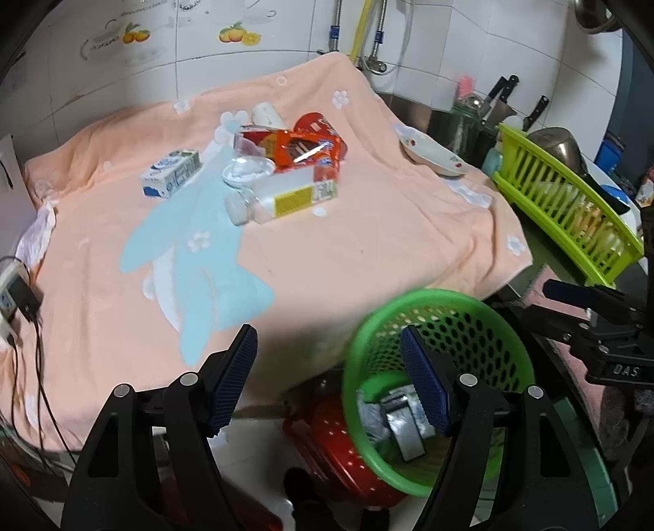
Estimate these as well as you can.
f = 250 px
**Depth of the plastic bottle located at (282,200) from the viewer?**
316 mm

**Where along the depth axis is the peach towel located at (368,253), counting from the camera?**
306 mm

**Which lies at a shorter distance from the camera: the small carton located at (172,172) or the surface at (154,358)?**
The surface at (154,358)

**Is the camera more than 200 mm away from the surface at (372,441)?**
Yes

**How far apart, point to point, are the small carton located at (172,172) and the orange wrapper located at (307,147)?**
230 mm

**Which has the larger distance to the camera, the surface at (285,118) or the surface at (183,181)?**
The surface at (285,118)

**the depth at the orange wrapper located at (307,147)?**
387 mm

